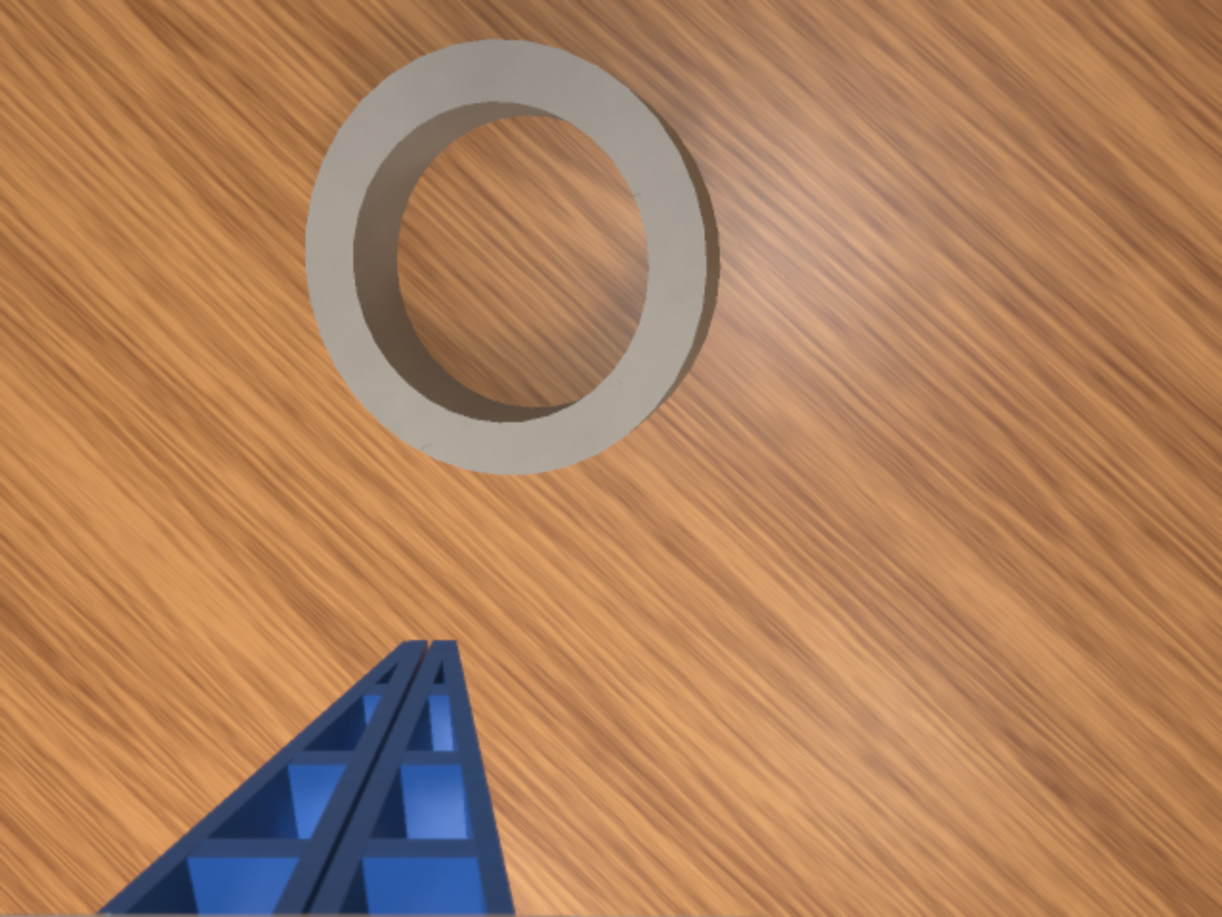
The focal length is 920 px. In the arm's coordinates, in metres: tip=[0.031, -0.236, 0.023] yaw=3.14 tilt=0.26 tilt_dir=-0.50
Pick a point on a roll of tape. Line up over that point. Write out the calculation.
Roll of tape: at (371, 228)
Where the gripper would land: (603, 495)
Error right in the image ≈ -0.056 m
Error up in the image ≈ 0.073 m
Image right, in the arm's axes = (cos(yaw), sin(yaw)) = (cos(3.14), sin(3.14)) = (-1.000, 0.002)
Image up, in the arm's axes = (-sin(yaw), cos(yaw)) = (-0.002, -1.000)
Move = error right * image right + error up * image up = -0.056 * (-1.000, 0.002) + 0.073 * (-0.002, -1.000) = (0.056, -0.073) m
Target = tip + move = (0.031, -0.236) + (0.056, -0.073) = (0.087, -0.309) m
Length of the move = sqrt(0.056^2 + (-0.073)^2) = 0.092 m
Lined up already (within 0.02 m)? 0.092 >= 0.02, so no
